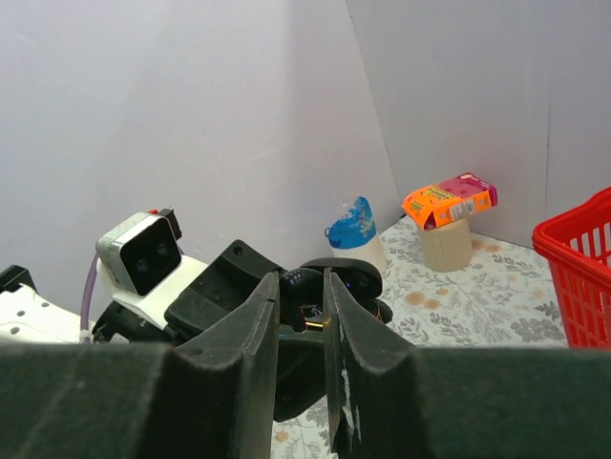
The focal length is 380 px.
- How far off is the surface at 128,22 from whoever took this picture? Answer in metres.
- 0.642 metres.
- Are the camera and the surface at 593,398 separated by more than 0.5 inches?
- Yep.
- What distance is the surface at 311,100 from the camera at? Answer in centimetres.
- 86.0 centimetres.
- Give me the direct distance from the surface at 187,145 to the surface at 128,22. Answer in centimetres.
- 22.8 centimetres.
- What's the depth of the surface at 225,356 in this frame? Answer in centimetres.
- 7.0 centimetres.
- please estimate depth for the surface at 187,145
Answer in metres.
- 0.745 metres.
